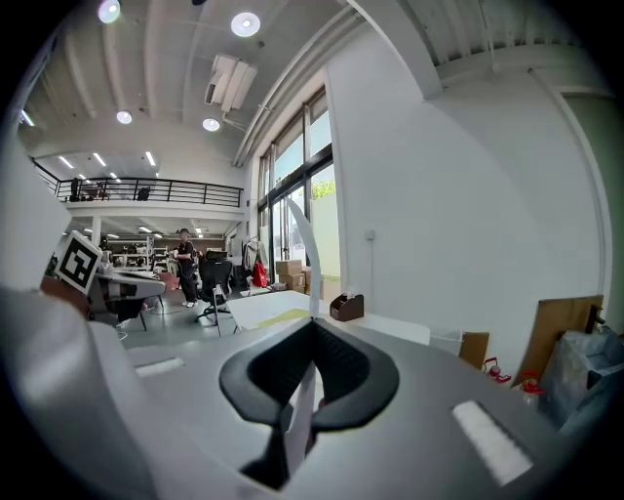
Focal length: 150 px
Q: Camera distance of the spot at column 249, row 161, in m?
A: Approximately 4.93 metres.
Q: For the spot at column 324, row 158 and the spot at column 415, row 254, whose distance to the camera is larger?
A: The spot at column 324, row 158, by depth.
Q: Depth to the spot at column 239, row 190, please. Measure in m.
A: Looks like 5.29 metres.
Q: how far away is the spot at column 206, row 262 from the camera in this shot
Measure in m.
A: About 1.82 metres.
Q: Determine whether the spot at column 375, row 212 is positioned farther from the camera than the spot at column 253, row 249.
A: no
